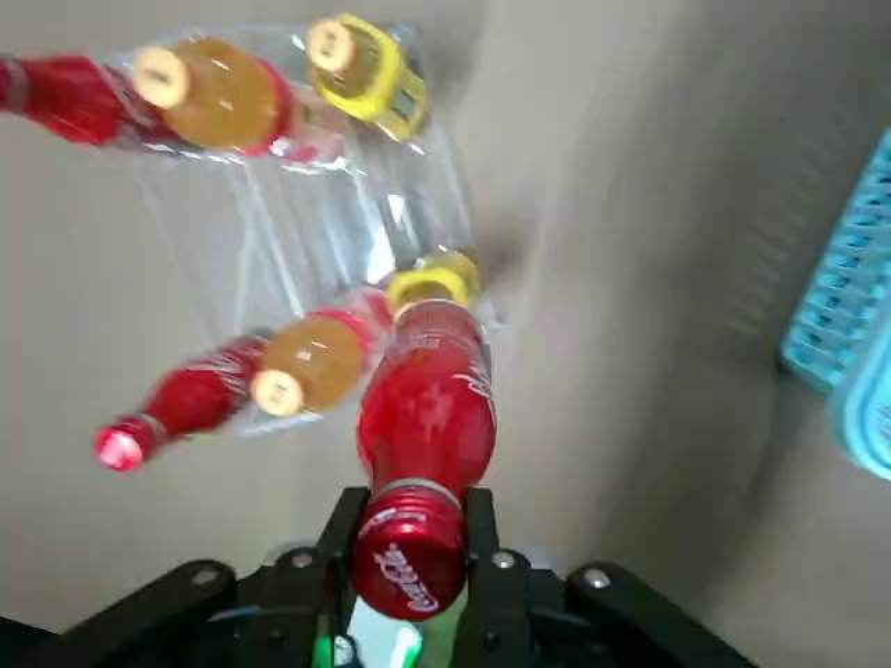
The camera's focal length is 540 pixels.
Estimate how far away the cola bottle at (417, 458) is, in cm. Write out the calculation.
Physical size ≈ 4.3 cm
Opposite edges: (360, 457), (489, 461)
Size in the image = sqrt((489 - 360)^2 + (461 - 457)^2) = 129 px
Depth = focal length * physical size / size in the image = 540 * 4.3 / 129 = 18.0 cm
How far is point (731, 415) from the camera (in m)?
0.589
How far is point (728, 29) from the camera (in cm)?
50.0
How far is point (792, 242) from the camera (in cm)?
53.9
